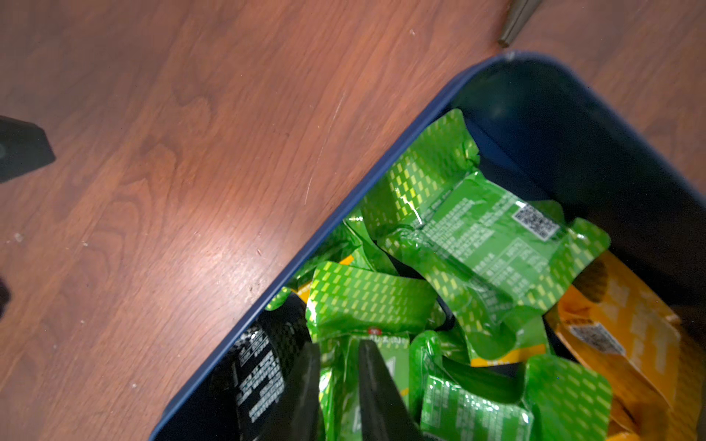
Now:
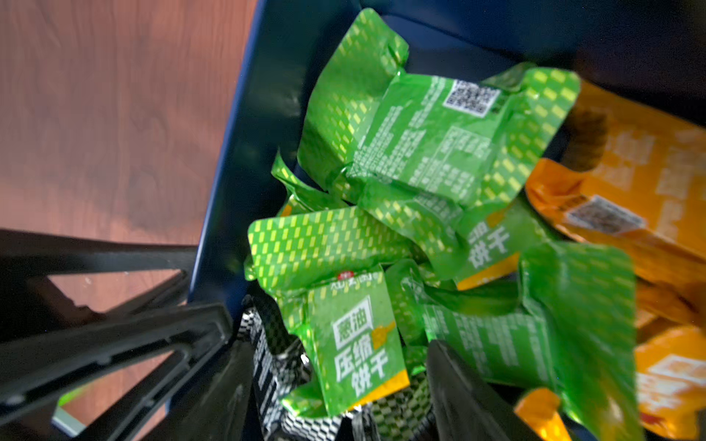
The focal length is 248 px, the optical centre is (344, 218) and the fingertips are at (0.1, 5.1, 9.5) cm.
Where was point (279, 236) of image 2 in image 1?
[341, 281]
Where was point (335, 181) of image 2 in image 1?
[387, 236]
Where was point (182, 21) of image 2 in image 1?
[277, 27]
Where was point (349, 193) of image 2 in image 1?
[397, 250]
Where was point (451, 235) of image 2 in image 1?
[494, 321]
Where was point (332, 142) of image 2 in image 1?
[396, 202]
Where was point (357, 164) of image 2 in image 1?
[423, 233]
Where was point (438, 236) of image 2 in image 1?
[477, 317]
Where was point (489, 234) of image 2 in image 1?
[518, 328]
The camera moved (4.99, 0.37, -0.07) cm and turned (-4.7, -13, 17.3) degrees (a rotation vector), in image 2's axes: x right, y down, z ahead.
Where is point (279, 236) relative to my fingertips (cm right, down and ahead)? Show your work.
Same point in image 1: (341, 281)
Lens distortion: small
Corrected for the turn = (341, 281) rotated by (4.7, 13, -17.3) degrees = (413, 251)
Disparity in x = 413 - 279 = 134 px
Pixels from centre = 413 - 344 = 69 px
Depth = (focal length · move right - pixels from centre · move ahead) / disparity = (248 · 4.99 - 69 · (-0.07)) / 134 = (1237.52 - (-4.83)) / 134 = 1242.35 / 134 = 9.3 cm
Right of the camera = (x - centre x) · depth / focal length = (279 - 344) · 9.3 / 248 = -2.4 cm
Down from the camera = (y - centre y) · depth / focal length = (236 - 218) · 9.3 / 248 = 0.7 cm
Offset = (right, down, depth) - fingertips = (-2.4, 0.7, 9.3) - (0.1, 5.1, 9.5) = (-2.5, -4.4, -0.2) cm
Between the fingers? no
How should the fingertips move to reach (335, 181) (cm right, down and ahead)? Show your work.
Same point in image 1: (387, 236)
Lens distortion: small
Corrected for the turn = (387, 236) rotated by (4.7, 13, -17.3) degrees = (448, 193)
Disparity in x = 448 - 335 = 113 px
Pixels from centre = 448 - 344 = 104 px
Depth = (focal length · move right - pixels from centre · move ahead) / disparity = (248 · 4.99 - 104 · (-0.07)) / 113 = (1237.52 - (-7.28)) / 113 = 1244.8 / 113 = 11.0 cm
Right of the camera ≈ -0.4 cm
Down from the camera ≈ -1.5 cm
Offset = (right, down, depth) - fingertips = (-0.4, -1.5, 11.0) - (0.1, 5.1, 9.5) = (-0.5, -6.6, 1.5) cm
Between the fingers? no
